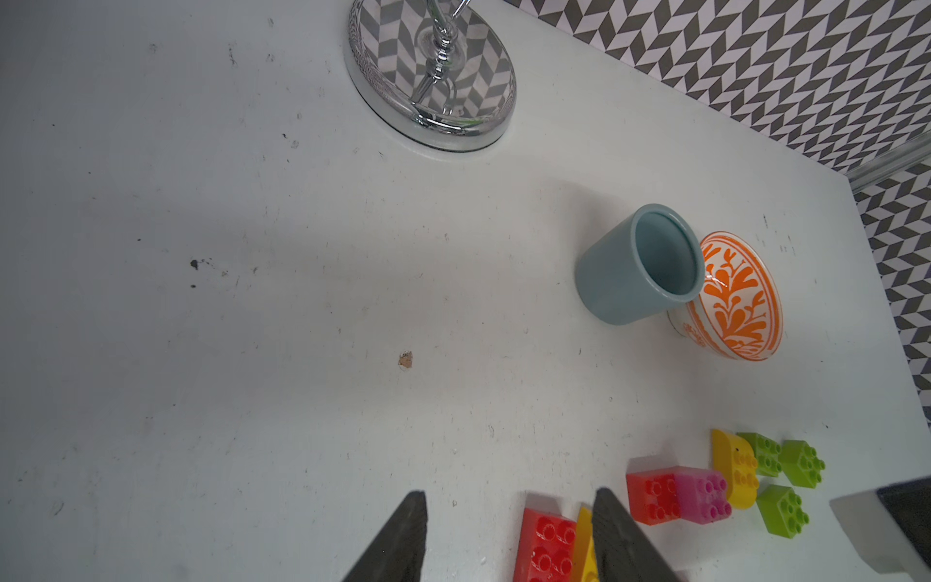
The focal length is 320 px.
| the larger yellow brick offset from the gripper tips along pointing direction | 14.3 cm |
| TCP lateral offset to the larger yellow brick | 21.8 cm to the right |
